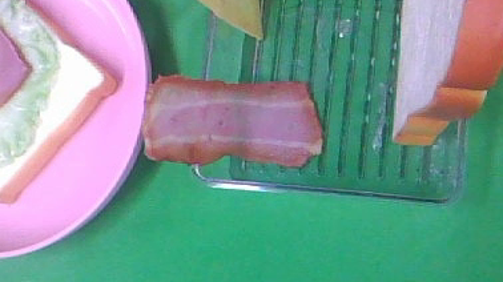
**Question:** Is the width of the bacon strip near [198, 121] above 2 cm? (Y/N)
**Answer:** Y

